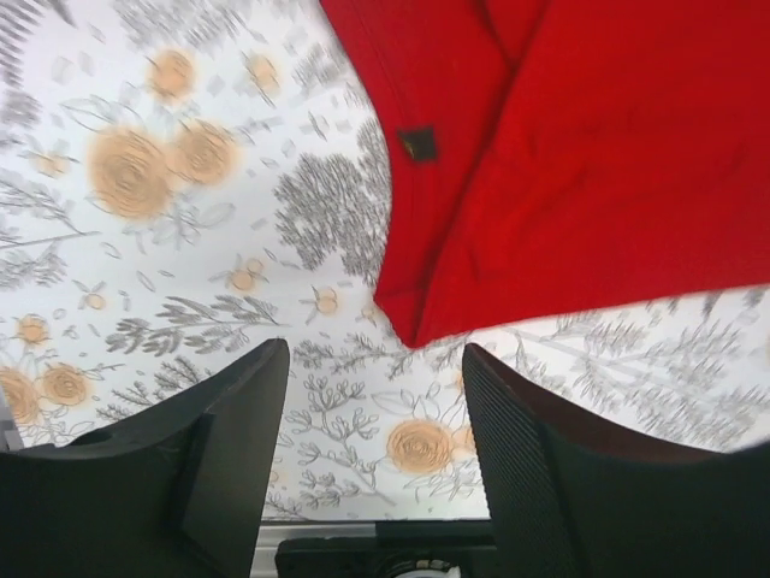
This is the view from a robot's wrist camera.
to reach the red cloth near (597, 180) do the jaws go right?
Answer:
Yes
how far ahead of the gripper tips is the red cloth near (597, 180) along its axis
Report lengths in centimetres. Reply in plain English.
Answer:
The red cloth near (597, 180) is 10.1 cm ahead.
